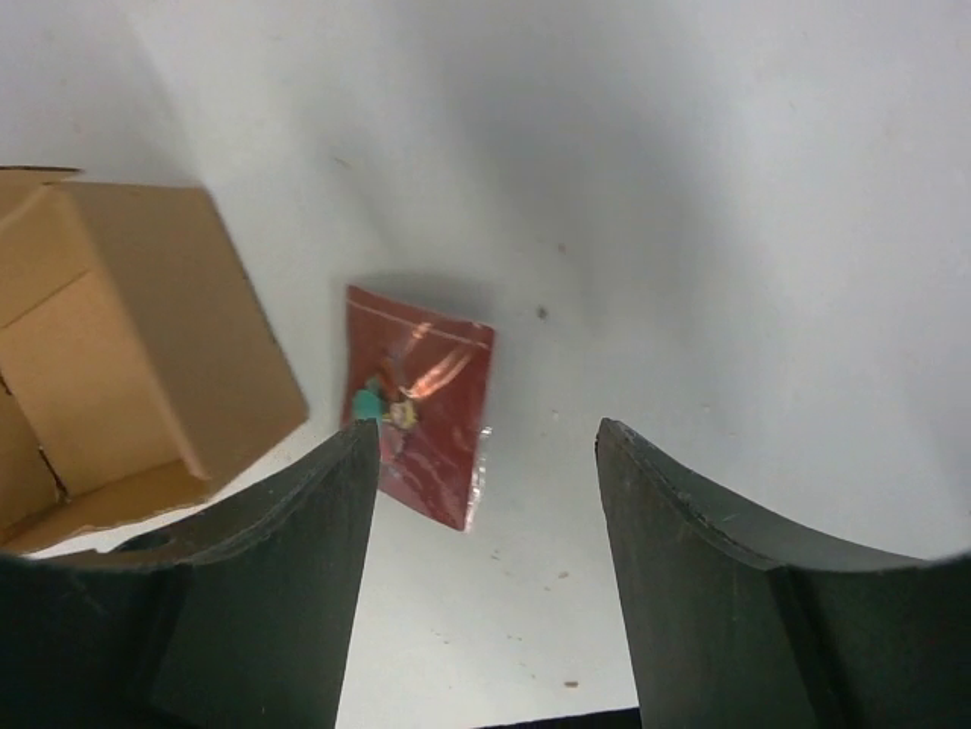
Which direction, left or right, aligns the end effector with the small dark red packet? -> Left.
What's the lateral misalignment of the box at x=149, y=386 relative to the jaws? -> Left by 9.8 cm.
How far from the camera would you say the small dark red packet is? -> 19.2 cm.
